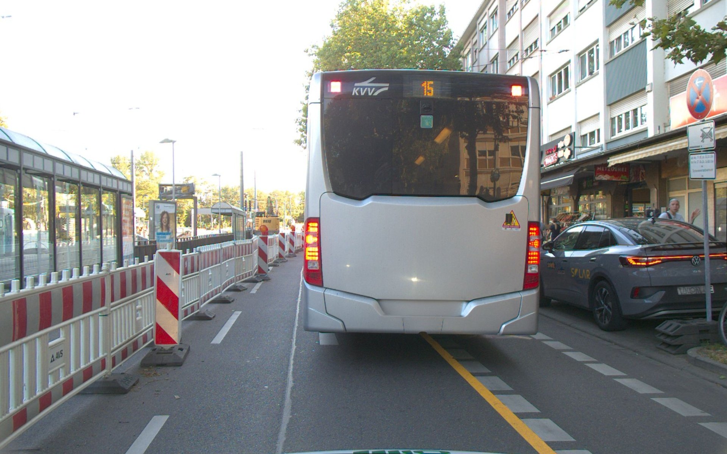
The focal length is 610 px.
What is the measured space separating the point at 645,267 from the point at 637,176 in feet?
45.7

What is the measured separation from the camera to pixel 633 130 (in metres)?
21.2

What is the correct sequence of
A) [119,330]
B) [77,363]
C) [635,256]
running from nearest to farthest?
[77,363], [119,330], [635,256]

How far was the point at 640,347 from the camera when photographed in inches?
309

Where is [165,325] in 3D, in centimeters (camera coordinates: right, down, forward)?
(-230, 109, 688)

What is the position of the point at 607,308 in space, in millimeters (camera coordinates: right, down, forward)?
(3574, 1228, 9198)

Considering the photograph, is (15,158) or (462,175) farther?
(15,158)

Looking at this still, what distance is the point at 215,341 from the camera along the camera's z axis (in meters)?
7.91

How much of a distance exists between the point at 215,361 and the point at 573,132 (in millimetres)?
23037

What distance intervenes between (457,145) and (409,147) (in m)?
0.50

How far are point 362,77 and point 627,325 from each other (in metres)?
5.43

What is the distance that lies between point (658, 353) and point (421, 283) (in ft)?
11.2

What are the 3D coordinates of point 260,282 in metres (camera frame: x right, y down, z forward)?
(-2.98, 1.55, 16.73)

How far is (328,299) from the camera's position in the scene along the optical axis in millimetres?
6247

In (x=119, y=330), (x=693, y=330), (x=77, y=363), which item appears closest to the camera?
(x=77, y=363)

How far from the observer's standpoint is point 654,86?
19.4 meters

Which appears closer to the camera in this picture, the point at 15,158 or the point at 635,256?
the point at 635,256

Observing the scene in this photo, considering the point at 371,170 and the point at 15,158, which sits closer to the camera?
the point at 371,170

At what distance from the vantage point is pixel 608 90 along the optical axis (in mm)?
22745

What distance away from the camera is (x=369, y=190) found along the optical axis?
20.6 ft

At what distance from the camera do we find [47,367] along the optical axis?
171 inches

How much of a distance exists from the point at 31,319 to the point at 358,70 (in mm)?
3763

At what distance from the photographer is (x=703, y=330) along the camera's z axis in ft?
24.4
